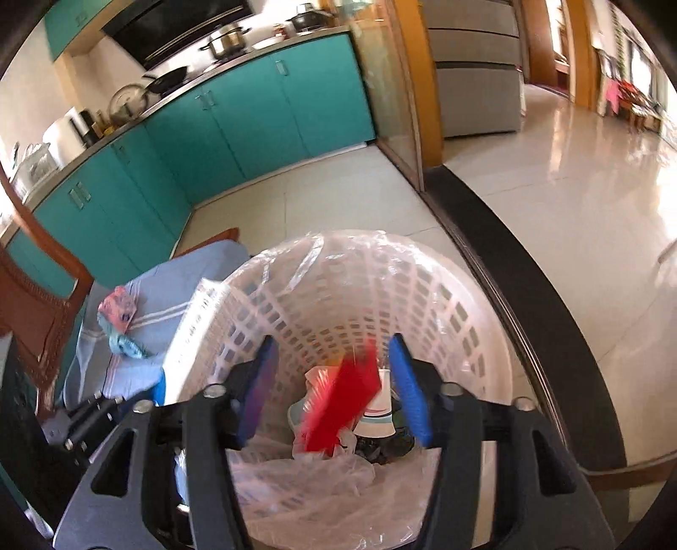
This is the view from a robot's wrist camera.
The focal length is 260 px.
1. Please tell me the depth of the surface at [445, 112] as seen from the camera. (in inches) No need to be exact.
About 46 inches from the camera.
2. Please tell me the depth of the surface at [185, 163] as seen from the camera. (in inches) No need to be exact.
About 51 inches from the camera.
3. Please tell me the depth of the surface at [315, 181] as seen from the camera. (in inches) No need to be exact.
About 53 inches from the camera.
